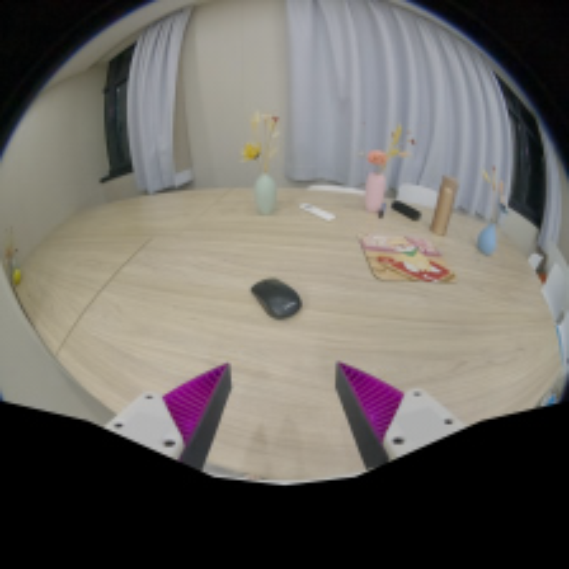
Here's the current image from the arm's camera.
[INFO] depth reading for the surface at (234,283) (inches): 17.8
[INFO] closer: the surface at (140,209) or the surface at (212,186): surface at (140,209)
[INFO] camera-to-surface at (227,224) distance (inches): 26.2
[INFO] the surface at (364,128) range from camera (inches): 37.1
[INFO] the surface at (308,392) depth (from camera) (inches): 11.0
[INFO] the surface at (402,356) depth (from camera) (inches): 12.3
